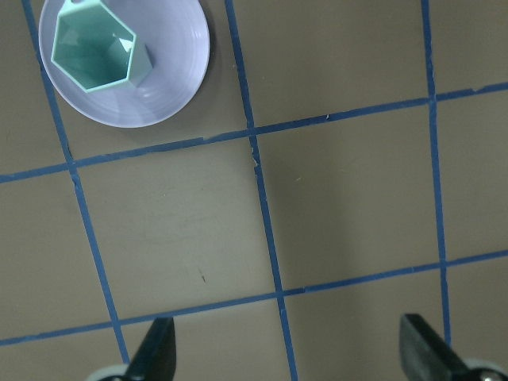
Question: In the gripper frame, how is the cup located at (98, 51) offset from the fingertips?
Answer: 0.203 m left, 0.192 m up, 0.299 m forward

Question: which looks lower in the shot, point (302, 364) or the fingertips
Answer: point (302, 364)

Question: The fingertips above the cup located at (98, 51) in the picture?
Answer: no

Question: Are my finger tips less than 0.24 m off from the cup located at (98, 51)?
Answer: no

